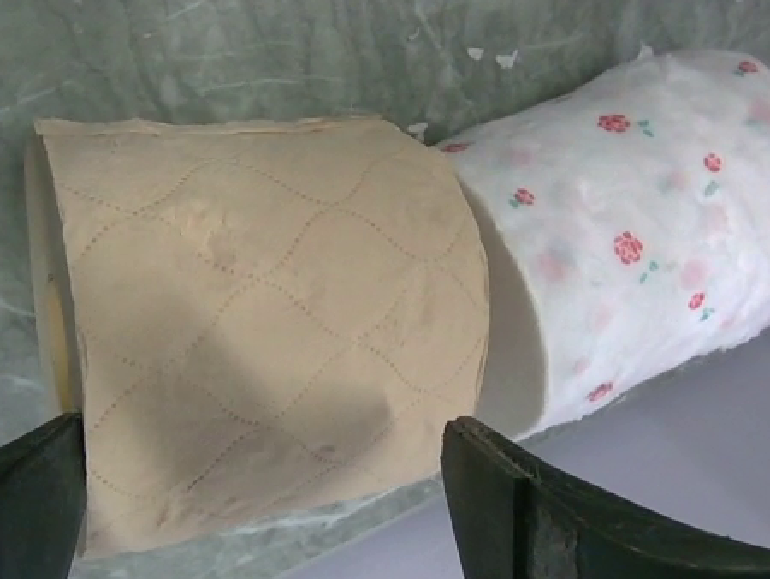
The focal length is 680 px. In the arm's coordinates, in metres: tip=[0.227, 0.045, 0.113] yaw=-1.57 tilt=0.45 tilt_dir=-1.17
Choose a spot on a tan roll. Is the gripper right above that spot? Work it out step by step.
Tan roll: at (264, 298)
Going straight down, the gripper lands at: (272, 408)
Gap right in the picture ≈ 0.004 m
Gap up in the picture ≈ 0.021 m
Picture right, in the arm's axes = (cos(yaw), sin(yaw)) = (cos(-1.57), sin(-1.57)) = (0.001, -1.000)
Picture up, in the arm's axes = (-sin(yaw), cos(yaw)) = (1.000, 0.001)
Move = gap right · picture right + gap up · picture up = 0.004 · (0.001, -1.000) + 0.021 · (1.000, 0.001) = (0.021, -0.004) m
Goal = tip + move = (0.227, 0.045) + (0.021, -0.004) = (0.248, 0.041) m
Length of the move = √(0.021² + (-0.004)²) = 0.021 m
Lined up (within 0.02 m)? 0.021 ≥ 0.02, so no
